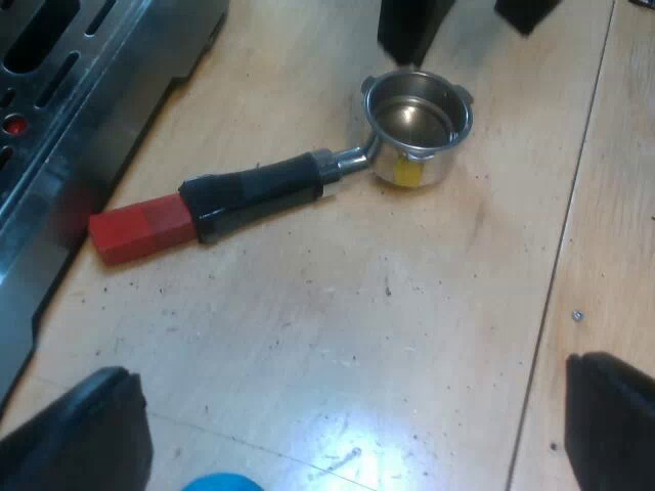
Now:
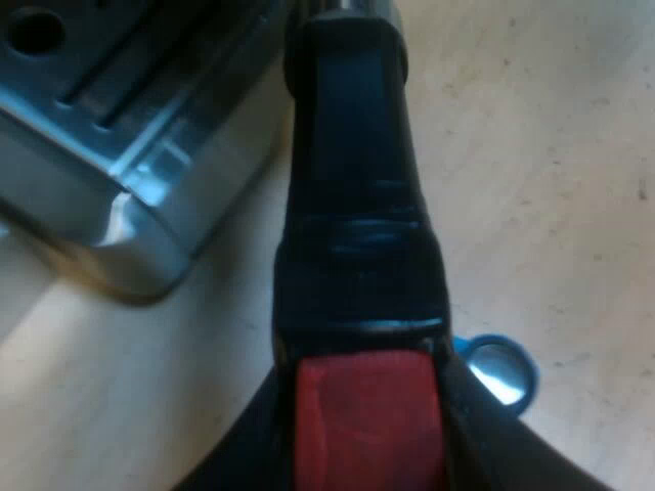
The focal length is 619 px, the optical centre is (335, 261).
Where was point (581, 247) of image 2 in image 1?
[338, 352]
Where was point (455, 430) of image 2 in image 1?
on the gripper
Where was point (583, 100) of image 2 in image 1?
[325, 219]
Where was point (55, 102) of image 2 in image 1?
out of view
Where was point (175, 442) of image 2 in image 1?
out of view
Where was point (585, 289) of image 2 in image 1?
[346, 391]
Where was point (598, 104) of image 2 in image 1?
[338, 220]
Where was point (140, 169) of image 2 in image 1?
out of view
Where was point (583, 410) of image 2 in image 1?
out of view
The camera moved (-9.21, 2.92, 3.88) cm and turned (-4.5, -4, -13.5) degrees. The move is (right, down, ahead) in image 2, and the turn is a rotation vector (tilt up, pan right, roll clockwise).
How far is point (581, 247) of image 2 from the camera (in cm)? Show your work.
Match in image 1: (338, 352)
Lens distortion: small
Without the rotation = (338, 352) rotated by (4.5, 4, 13.5) degrees = (365, 307)
Disparity in x = 365 - 581 = -216 px
Pixels from centre = 365 - 335 = 30 px
Depth = (focal length * move right - pixels from centre * move ahead) / disparity = (619 * (-9.21) - 30 * 3.88) / (-216) = (-5700.99 - 116.4) / (-216) = -5817.39 / (-216) = 26.9 cm
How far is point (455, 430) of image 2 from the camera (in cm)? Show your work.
Match in image 1: it moves with the camera, so can't triangulate
Estimated depth: about 9.0 cm
